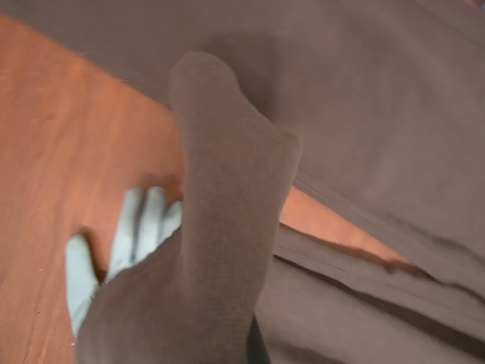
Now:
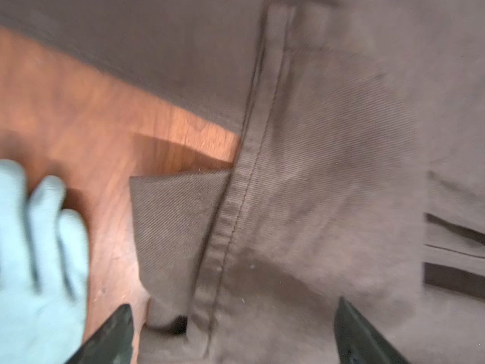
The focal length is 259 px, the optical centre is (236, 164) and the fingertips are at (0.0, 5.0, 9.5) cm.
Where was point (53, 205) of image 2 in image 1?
[178, 220]
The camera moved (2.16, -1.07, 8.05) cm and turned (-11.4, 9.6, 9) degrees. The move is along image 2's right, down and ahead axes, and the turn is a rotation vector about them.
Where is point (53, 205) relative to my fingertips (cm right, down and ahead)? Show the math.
In image 1: (178, 220)
Lens distortion: small
With the camera's turn undone = (178, 220) rotated by (11.4, -9.6, -9) degrees = (138, 181)
Parallax in x = 138 - 53 = 85 px
Pixels from centre = 138 - 236 = -98 px
Depth = (focal length × move right - pixels from centre × move ahead) / parallax = (259 × 2.16 - (-98) × 8.05) / 85 = (559.44 - (-788.9)) / 85 = 1348.34 / 85 = 15.9 cm
Right of the camera = (x - centre x) × depth / focal length = (53 - 236) × 15.9 / 259 = -11.2 cm
Down from the camera = (y - centre y) × depth / focal length = (205 - 164) × 15.9 / 259 = 2.5 cm
Offset = (right, down, depth) - fingertips = (-11.2, 2.5, 15.9) - (0.0, 5.0, 9.5) = (-11.2, -2.5, 6.4) cm
Would closing now pinch that exact spot? no
